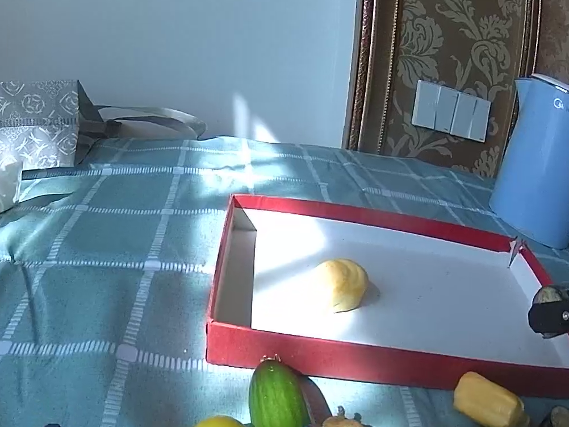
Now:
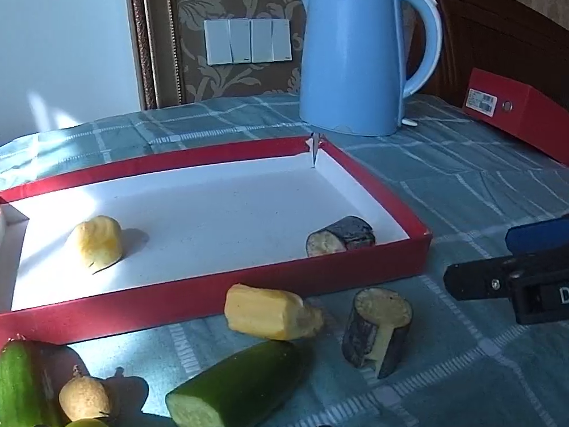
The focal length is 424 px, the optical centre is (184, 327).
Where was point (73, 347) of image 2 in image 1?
[315, 381]
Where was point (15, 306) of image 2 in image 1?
[259, 321]
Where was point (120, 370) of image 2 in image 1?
[358, 416]
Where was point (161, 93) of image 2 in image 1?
[364, 137]
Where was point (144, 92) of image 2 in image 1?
[350, 131]
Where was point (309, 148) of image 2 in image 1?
[510, 250]
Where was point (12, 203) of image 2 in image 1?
[246, 210]
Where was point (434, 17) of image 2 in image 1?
out of view
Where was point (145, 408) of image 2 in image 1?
out of view
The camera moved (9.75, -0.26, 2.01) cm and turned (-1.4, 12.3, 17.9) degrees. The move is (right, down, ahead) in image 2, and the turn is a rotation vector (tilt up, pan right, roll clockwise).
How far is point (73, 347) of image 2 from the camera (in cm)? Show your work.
Match in image 1: (315, 381)
Lens distortion: too large to triangulate
Estimated depth ≈ 24.5 cm
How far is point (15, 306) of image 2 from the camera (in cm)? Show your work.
Match in image 1: (259, 321)
Lens distortion: too large to triangulate
Estimated depth ≈ 27.4 cm
